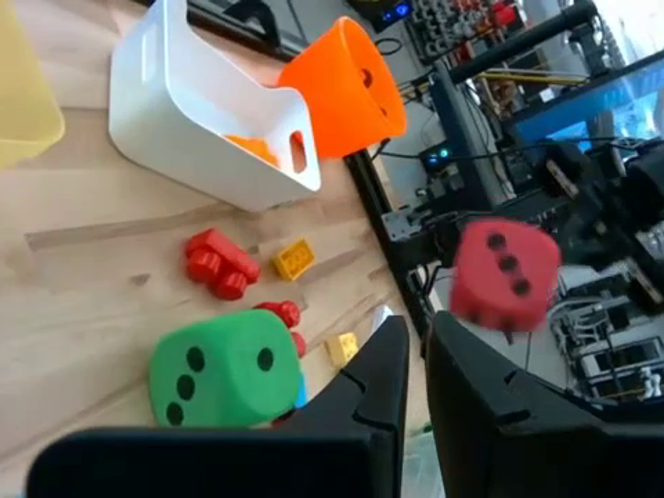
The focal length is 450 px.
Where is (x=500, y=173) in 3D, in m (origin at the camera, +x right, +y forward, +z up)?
(0.505, 1.305, 0.226)

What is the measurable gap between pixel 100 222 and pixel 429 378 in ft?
1.066

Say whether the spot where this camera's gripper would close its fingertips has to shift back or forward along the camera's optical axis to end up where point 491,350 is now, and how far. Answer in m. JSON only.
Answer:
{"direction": "back", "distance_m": 0.028}

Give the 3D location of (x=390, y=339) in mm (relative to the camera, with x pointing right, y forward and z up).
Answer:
(12, 88, -18)

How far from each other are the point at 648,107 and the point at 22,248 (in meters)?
1.285

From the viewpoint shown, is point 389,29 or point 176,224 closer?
point 176,224

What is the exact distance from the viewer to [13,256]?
0.292m

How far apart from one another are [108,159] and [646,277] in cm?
47.8

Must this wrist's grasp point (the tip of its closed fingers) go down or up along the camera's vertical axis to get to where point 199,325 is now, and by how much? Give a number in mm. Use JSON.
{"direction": "down", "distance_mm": 32}

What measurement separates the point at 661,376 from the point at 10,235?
522.0 cm

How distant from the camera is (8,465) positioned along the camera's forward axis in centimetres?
25.1

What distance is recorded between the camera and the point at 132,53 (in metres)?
0.383

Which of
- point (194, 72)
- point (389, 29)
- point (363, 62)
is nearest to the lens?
point (194, 72)

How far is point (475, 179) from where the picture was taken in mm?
1116

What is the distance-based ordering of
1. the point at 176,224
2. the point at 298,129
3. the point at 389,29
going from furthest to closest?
the point at 389,29, the point at 298,129, the point at 176,224

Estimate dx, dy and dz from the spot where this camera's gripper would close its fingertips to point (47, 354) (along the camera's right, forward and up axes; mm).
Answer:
(-192, 178, -44)

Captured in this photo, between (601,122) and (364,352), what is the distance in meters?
1.267

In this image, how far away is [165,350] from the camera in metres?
0.319

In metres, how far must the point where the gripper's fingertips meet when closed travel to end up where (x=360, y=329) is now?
0.512

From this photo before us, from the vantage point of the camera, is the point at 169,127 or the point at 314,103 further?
the point at 314,103

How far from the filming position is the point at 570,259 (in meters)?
0.392

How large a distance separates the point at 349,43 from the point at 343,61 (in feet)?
0.386

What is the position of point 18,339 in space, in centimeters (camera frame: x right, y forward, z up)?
(-18.2, 27.7, -5.3)

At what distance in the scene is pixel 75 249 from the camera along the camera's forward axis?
32.6 centimetres

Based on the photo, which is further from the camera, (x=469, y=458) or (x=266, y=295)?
(x=266, y=295)

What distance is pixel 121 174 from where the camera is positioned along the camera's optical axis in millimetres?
382

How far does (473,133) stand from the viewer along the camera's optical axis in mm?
1211
